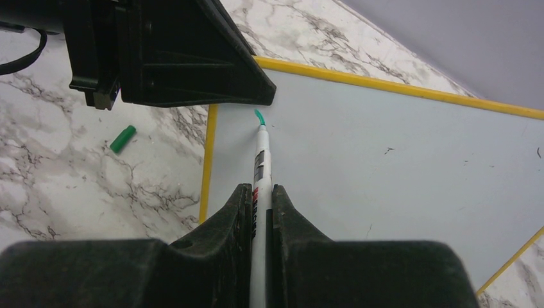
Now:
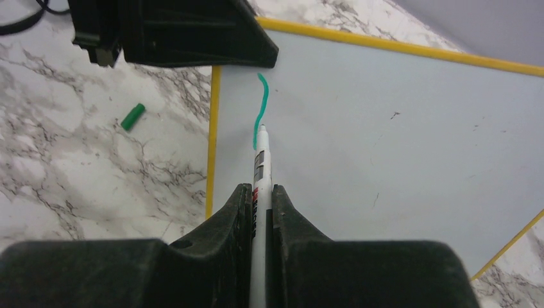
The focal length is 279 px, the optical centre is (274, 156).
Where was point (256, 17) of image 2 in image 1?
[254, 57]
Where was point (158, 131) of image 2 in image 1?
[149, 154]
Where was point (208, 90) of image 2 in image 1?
[202, 115]
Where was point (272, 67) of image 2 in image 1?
[269, 104]
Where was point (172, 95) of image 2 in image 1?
[164, 117]
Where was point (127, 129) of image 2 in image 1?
[117, 152]
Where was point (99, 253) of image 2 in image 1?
on the gripper
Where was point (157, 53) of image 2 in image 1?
[156, 92]
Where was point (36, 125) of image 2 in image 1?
[20, 146]
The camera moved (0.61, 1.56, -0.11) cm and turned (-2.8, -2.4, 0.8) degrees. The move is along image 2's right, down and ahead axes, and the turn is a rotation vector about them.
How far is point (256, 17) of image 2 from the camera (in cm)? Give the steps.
Match in image 1: (254, 57)
Lens distortion: small
Without the rotation = (254, 57) rotated by (2.8, 2.4, -0.8) degrees = (264, 42)
Parallax in y = 42 - 17 = 25 px
Pixels from centre = 42 - 156 = -114 px
Depth = (focal length * move down - pixels from centre * move ahead) / parallax = (279 * 1.56 - (-114) * (-0.11)) / 25 = (435.24 - 12.54) / 25 = 422.7 / 25 = 16.9 cm
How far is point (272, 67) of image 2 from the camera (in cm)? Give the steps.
Match in image 1: (269, 104)
Lens distortion: small
Without the rotation = (269, 104) rotated by (2.8, 2.4, -0.8) degrees = (280, 90)
Parallax in y = 90 - 67 = 23 px
Pixels from centre = 90 - 156 = -66 px
Depth = (focal length * move down - pixels from centre * move ahead) / parallax = (279 * 1.56 - (-66) * (-0.11)) / 23 = (435.24 - 7.26) / 23 = 427.98 / 23 = 18.6 cm
